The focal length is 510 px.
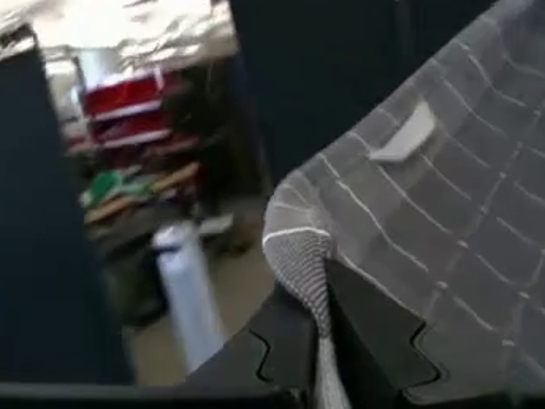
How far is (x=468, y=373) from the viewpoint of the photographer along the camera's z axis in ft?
0.201

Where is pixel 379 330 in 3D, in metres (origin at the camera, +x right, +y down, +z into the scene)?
(0.015, 0.018, 0.073)

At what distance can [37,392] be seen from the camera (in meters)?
0.035

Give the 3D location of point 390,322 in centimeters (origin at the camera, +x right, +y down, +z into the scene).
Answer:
(1.7, 1.7, 7.5)

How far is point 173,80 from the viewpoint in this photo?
435.7 centimetres

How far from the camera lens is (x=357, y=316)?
0.258ft

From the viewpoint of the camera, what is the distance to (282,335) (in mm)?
71

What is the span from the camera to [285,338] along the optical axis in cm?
7.0

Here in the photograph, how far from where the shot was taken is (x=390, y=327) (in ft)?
0.241

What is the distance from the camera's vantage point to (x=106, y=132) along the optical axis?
4321 mm

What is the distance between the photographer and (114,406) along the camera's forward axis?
34 mm

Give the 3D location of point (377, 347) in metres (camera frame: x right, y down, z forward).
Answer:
(0.014, 0.019, 0.069)
